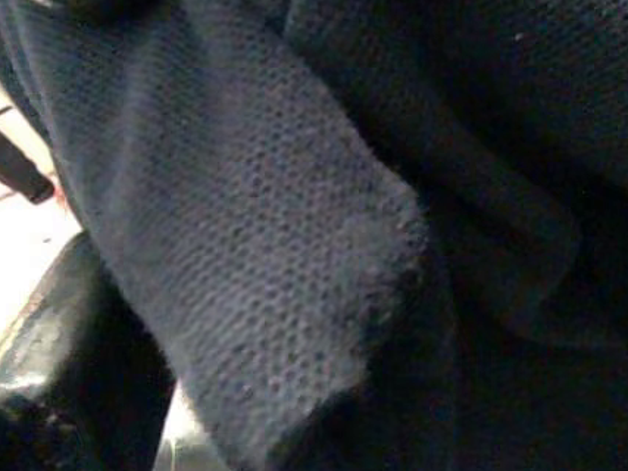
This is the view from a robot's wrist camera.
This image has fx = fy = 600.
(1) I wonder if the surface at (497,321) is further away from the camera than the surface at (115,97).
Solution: Yep
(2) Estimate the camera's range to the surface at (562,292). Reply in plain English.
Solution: About 7.8 cm.
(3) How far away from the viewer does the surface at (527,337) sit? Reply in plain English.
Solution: It's 8.2 cm away.
